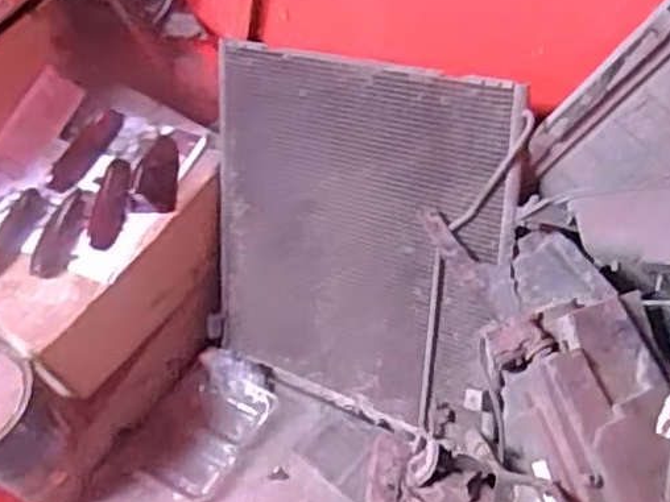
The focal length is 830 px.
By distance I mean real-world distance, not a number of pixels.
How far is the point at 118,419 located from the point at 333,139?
1.949 feet

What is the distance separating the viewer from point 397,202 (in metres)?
1.147

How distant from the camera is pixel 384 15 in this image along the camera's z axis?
1.231 metres

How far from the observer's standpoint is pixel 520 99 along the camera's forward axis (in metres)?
0.986

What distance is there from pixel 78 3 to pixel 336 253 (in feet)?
2.093

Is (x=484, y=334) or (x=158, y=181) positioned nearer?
(x=484, y=334)

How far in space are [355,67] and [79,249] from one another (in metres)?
0.515

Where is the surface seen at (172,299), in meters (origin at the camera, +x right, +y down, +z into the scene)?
(-0.270, 0.081, 1.441)

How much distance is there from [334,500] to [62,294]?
525 mm

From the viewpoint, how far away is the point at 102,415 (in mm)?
1377

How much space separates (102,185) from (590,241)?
0.822 meters

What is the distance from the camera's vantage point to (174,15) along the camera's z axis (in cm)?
141.4

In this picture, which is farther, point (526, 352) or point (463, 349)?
point (463, 349)

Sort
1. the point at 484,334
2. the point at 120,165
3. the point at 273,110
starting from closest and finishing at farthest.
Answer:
the point at 484,334, the point at 273,110, the point at 120,165

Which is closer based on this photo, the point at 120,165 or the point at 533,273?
the point at 533,273

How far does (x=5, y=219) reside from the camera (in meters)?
1.379

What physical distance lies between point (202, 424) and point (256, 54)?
62.2 centimetres

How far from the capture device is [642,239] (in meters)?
0.889

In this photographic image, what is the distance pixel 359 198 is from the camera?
119.7 cm

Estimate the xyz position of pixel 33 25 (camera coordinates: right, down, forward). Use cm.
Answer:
(-47.4, -35.9, 137.9)

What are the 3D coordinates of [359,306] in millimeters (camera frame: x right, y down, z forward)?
(38, 83, 1246)

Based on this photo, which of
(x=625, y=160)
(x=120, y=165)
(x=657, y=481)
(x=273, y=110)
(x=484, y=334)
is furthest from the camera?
(x=120, y=165)

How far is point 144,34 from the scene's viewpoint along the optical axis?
1.479 m
